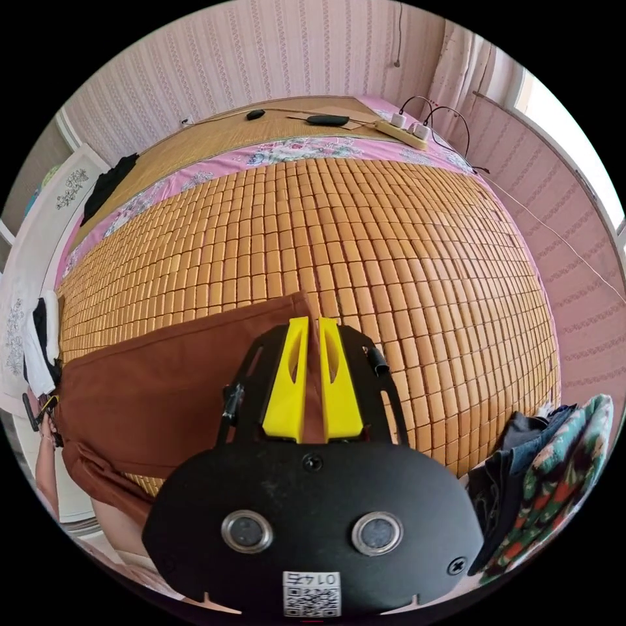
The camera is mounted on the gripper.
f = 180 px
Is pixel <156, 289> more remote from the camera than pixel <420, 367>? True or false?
true
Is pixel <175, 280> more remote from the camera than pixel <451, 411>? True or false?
true
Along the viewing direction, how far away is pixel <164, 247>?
293 mm or so.
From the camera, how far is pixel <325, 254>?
The depth is 266 mm.
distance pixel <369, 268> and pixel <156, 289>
Best guess: 381 mm.
